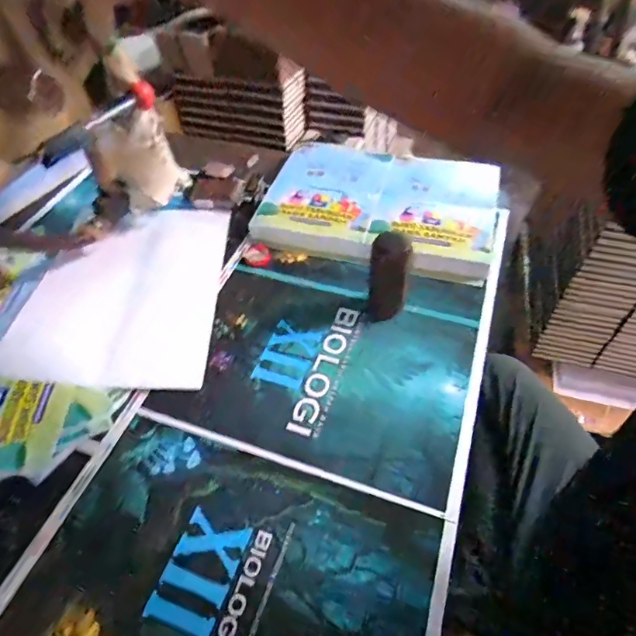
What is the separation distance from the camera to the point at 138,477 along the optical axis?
421 millimetres

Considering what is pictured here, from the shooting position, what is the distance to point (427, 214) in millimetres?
611

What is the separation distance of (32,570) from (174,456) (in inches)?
5.31

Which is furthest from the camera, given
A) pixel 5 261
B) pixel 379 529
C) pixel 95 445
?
pixel 5 261

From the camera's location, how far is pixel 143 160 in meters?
0.59

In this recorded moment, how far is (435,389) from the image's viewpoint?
47.6cm

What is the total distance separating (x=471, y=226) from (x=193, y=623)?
522mm

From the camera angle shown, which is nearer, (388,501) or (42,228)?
(388,501)

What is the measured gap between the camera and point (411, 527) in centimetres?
38.5

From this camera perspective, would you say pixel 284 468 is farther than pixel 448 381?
No

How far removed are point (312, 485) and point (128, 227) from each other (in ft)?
1.43

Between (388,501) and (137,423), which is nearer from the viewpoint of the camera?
(388,501)

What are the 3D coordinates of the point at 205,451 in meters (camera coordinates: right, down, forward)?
(-0.105, 0.125, 0.435)

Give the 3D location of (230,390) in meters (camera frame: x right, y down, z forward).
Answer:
(-0.090, 0.075, 0.482)

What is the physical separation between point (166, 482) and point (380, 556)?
19.7 cm

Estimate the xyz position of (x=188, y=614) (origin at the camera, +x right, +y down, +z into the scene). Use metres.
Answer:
(-0.098, 0.224, 0.352)

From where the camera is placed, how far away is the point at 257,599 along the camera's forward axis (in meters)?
0.36

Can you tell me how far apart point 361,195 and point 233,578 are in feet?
1.69

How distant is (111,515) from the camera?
400 millimetres

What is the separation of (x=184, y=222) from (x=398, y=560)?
516mm

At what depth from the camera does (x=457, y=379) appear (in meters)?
0.48

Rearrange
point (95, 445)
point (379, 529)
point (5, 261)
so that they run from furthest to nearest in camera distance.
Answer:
1. point (5, 261)
2. point (95, 445)
3. point (379, 529)

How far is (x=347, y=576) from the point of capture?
36.6 cm
